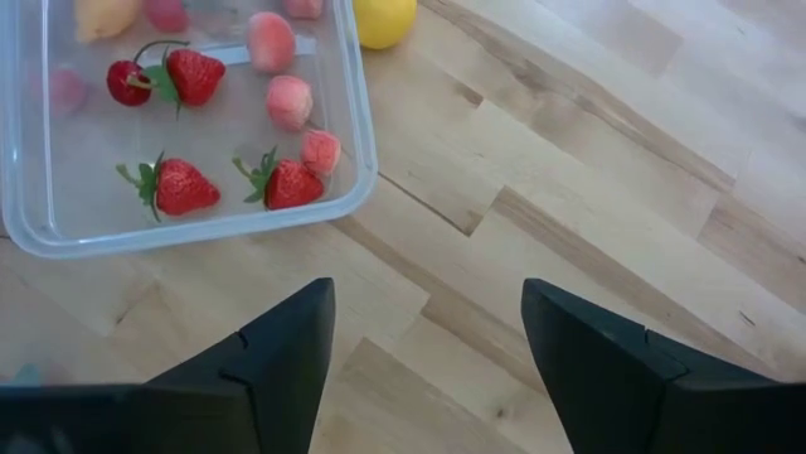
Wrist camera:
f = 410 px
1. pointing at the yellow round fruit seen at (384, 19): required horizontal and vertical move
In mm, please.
Left by 22 mm, up by 87 mm.
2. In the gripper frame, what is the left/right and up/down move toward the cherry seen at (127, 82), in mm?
Left by 173 mm, up by 51 mm.
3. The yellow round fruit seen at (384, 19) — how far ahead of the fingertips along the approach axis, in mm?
187 mm.
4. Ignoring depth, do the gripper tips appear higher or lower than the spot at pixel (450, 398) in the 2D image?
Higher.
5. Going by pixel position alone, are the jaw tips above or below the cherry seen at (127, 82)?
Below.
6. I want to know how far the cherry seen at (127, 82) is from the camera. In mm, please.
241 mm.
